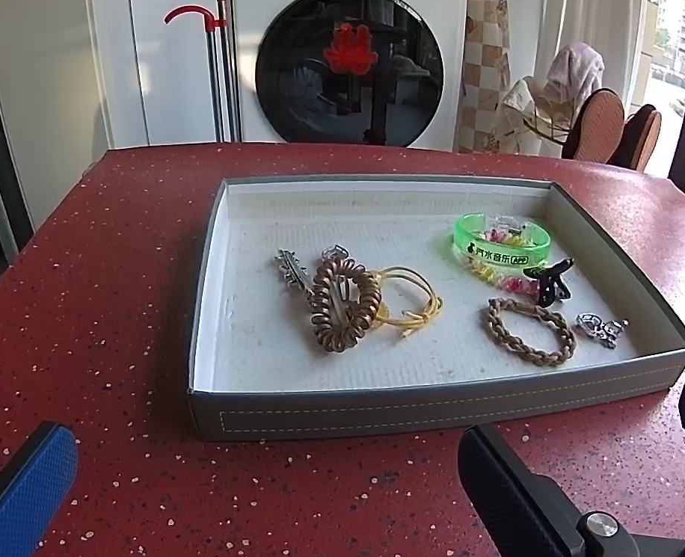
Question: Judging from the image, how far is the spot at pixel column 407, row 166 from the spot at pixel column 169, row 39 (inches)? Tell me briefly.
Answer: Just about 35.0 inches.

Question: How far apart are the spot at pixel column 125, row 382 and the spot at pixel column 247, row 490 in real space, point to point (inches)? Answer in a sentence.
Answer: They're about 3.7 inches apart.

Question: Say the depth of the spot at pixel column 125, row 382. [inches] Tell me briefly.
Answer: 8.8 inches, roughly.

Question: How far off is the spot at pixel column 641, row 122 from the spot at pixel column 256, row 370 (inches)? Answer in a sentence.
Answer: They're about 38.7 inches apart.

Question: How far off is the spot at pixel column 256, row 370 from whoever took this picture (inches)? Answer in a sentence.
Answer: The camera is 9.3 inches from the spot at pixel column 256, row 370.

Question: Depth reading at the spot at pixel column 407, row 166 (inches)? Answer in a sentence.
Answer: That's 18.7 inches.

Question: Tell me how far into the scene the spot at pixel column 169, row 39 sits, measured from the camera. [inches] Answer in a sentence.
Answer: It's about 39.9 inches away.

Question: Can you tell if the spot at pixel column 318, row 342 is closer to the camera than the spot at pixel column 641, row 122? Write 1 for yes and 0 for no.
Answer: 1

